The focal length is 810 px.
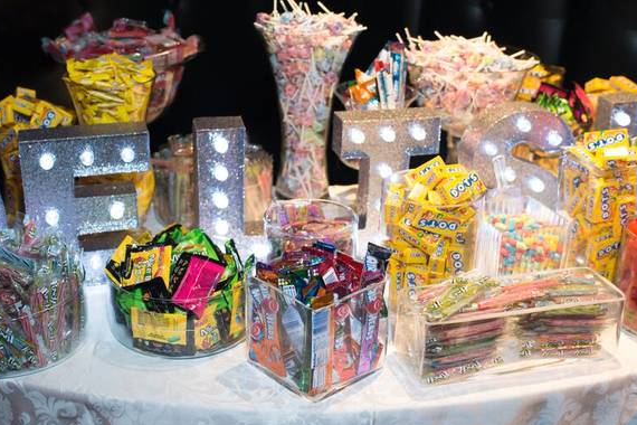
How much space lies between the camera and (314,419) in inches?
43.2

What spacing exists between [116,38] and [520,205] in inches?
34.5

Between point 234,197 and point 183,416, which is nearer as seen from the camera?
point 183,416

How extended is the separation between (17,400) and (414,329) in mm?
570

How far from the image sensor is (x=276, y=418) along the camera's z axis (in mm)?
1094

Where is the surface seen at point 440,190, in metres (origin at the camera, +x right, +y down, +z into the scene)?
(0.20, -0.03, 1.32)

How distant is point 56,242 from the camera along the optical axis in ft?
4.07

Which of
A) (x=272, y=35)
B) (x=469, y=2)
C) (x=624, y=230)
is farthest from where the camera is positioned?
(x=469, y=2)

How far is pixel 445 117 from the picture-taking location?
5.53ft

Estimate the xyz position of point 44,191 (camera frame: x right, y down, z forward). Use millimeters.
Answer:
(-455, -34, 1327)

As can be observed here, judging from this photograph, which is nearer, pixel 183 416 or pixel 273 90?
pixel 183 416

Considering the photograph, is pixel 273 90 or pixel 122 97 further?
pixel 273 90

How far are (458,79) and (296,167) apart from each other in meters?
0.37

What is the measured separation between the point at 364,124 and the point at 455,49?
317mm

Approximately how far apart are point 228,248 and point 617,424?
2.10ft

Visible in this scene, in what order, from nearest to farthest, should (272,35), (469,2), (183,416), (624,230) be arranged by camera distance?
(183,416), (624,230), (272,35), (469,2)

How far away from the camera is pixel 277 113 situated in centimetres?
284

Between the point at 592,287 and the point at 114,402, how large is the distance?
0.72 m

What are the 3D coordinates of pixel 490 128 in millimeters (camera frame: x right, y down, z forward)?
(313, -155, 1513)

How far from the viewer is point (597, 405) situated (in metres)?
1.22

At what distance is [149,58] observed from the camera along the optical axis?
155 cm

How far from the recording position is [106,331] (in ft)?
4.11

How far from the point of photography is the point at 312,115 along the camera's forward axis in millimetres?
1633
